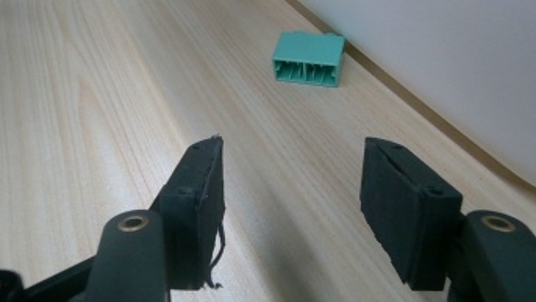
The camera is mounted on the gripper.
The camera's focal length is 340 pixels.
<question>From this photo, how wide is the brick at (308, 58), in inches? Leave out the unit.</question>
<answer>1.2</answer>
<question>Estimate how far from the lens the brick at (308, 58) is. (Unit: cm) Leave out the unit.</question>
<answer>15.7</answer>
